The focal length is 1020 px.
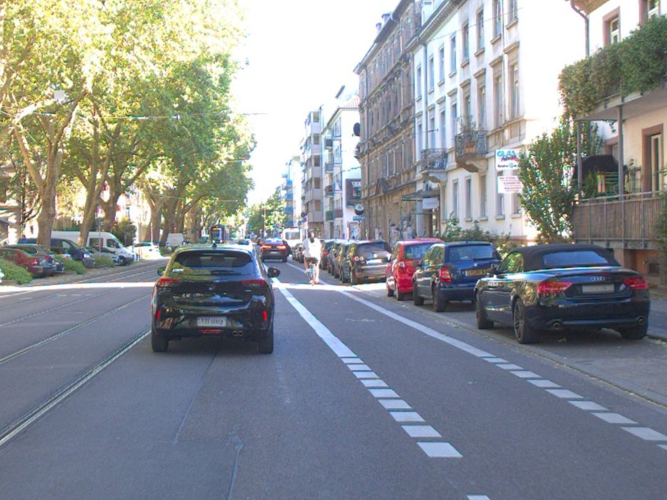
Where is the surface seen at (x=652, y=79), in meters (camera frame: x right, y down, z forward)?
(6.74, -3.47, 22.20)

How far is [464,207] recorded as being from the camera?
160 feet

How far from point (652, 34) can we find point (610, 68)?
256 centimetres

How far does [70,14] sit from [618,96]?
16996 millimetres

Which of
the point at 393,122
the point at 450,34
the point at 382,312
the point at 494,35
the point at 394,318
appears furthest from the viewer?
the point at 393,122

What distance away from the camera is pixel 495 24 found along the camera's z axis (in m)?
42.5

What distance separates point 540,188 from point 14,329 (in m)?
15.1

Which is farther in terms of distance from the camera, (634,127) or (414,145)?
(414,145)

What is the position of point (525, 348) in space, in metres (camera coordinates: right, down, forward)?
(2.74, 1.34, 14.84)

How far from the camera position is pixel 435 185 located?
184 ft

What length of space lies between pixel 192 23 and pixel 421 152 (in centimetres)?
1881

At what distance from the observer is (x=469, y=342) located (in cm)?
1573

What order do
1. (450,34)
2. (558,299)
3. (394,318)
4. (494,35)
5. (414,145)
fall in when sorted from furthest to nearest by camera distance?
(414,145) → (450,34) → (494,35) → (394,318) → (558,299)

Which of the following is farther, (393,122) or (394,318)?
(393,122)

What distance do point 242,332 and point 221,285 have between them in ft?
2.22

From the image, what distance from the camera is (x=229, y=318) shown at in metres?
13.1

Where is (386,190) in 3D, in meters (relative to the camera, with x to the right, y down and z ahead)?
(3.73, -4.09, 73.35)

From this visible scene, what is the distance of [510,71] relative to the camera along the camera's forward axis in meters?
39.5

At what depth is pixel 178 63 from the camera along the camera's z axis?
48.3 meters

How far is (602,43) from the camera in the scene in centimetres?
2982

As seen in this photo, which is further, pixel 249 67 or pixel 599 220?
pixel 249 67

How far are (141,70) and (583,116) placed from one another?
21.8m

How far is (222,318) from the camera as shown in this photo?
1307cm
